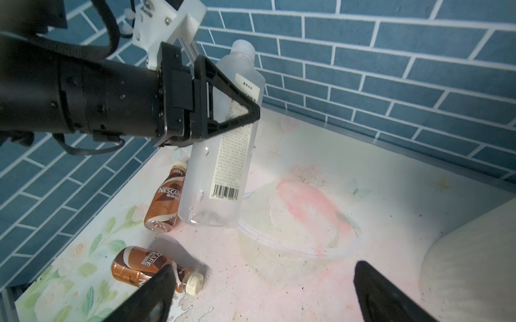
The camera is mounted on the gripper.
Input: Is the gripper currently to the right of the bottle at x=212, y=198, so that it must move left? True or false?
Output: true
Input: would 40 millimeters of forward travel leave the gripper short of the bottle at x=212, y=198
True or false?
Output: true
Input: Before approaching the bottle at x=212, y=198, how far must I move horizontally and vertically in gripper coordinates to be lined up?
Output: left by 51 millimeters, down by 23 millimeters
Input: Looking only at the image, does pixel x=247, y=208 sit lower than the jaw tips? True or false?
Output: false
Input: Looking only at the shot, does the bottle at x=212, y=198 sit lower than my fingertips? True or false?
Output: false
